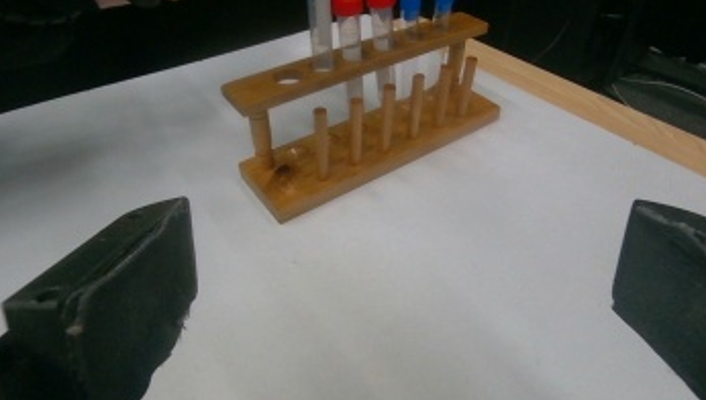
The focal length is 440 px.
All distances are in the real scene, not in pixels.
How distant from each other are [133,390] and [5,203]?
14.34 inches

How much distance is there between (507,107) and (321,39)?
0.225 m

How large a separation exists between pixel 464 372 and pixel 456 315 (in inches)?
1.41

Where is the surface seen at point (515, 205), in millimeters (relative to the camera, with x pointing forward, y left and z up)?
(339, -125, -4)

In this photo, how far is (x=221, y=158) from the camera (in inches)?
15.12

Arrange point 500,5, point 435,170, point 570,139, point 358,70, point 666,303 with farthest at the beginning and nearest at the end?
point 500,5 > point 570,139 > point 435,170 > point 358,70 > point 666,303

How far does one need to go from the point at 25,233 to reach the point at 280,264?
0.190m

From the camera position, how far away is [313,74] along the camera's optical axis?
1.047 ft

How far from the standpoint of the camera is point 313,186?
1.095 feet

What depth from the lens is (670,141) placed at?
43.2 centimetres

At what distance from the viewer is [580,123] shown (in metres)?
0.422

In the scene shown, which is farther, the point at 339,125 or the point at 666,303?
the point at 339,125

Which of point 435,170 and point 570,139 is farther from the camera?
point 570,139

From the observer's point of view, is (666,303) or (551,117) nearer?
(666,303)

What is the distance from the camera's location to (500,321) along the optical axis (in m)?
0.264

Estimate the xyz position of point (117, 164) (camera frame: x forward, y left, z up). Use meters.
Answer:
(0.379, 0.202, 0.031)

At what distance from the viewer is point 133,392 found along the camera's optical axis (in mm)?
69

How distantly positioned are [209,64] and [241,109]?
0.873ft

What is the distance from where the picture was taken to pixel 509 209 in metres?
0.335

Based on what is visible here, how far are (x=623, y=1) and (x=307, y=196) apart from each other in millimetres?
1594

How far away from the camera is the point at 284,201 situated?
322 millimetres

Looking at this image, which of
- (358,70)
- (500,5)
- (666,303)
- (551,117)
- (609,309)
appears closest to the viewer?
(666,303)

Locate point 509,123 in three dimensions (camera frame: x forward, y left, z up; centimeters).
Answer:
(42.1, -15.0, 7.3)
